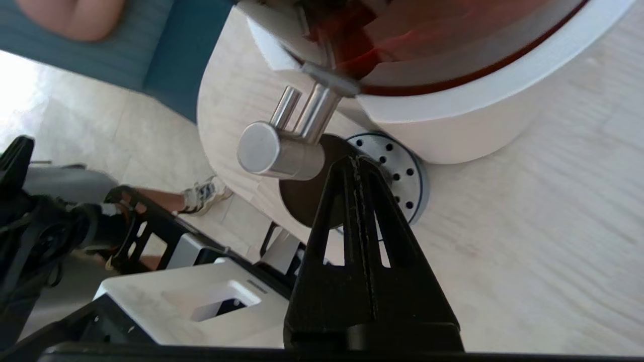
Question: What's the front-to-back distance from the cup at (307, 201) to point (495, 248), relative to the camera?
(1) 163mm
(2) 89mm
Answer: 2

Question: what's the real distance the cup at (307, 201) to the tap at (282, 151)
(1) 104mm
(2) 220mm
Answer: 1

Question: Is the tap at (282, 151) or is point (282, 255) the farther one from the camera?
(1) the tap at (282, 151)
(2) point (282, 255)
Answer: 2

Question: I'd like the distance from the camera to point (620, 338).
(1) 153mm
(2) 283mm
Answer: 2

